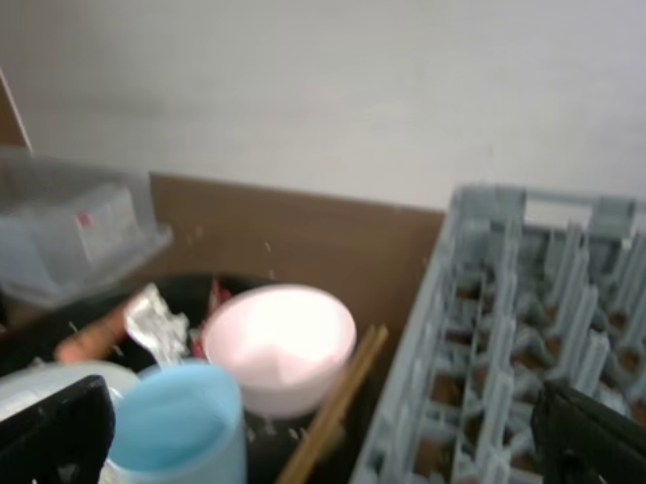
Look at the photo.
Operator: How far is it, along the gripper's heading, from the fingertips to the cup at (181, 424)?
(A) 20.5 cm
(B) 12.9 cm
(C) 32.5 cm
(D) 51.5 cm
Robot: B
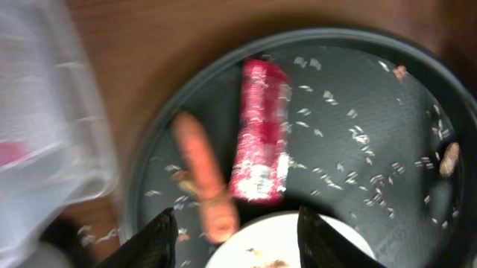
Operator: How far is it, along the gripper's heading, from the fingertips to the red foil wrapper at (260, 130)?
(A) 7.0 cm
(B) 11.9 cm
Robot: B
